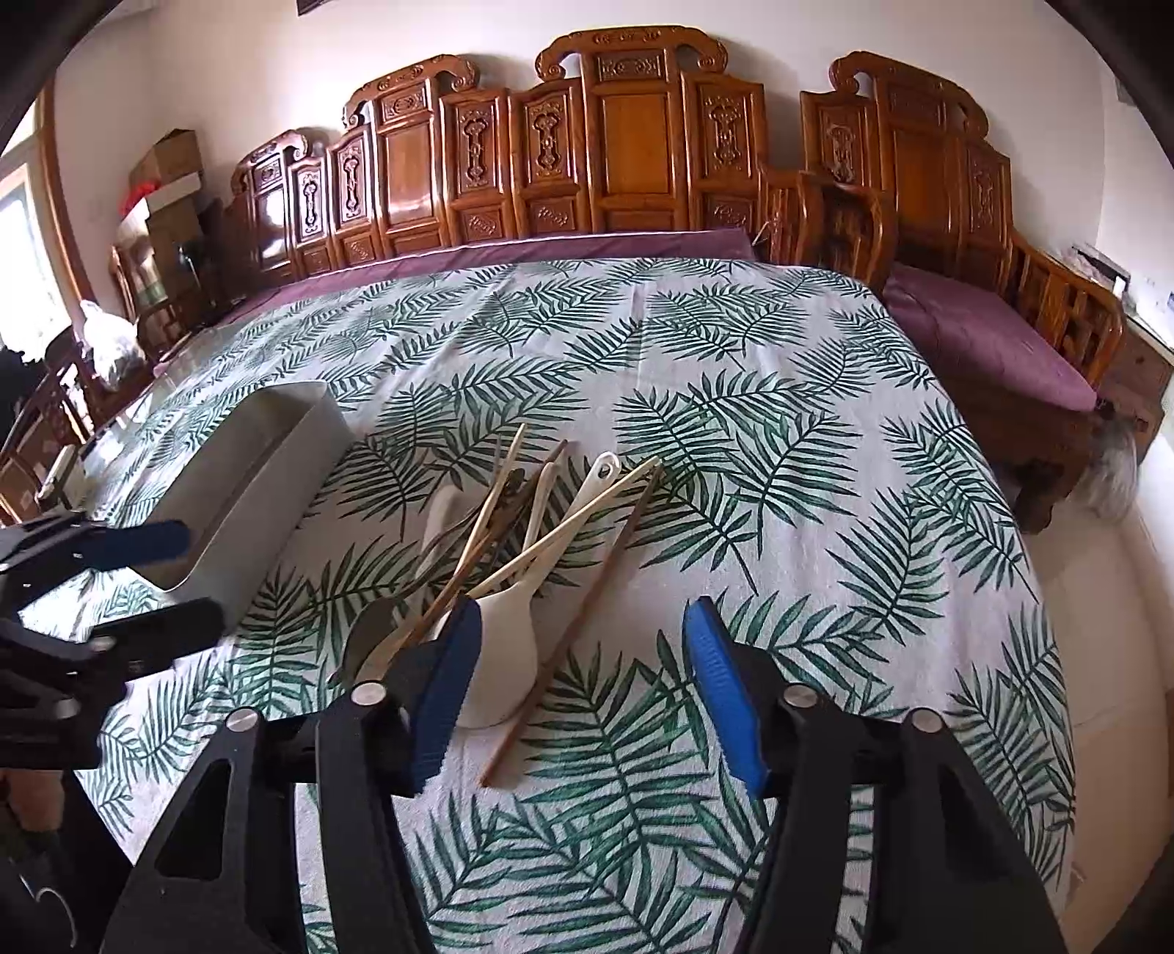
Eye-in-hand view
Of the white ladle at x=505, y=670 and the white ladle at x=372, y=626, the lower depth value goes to the white ladle at x=505, y=670.
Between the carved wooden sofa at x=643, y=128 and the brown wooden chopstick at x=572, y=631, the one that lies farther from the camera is the carved wooden sofa.
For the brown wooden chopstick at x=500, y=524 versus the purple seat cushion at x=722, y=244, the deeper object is the purple seat cushion.
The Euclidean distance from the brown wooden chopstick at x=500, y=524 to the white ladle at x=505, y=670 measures 9.6 cm.
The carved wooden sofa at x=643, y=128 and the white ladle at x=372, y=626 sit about 126.0 cm from each other.
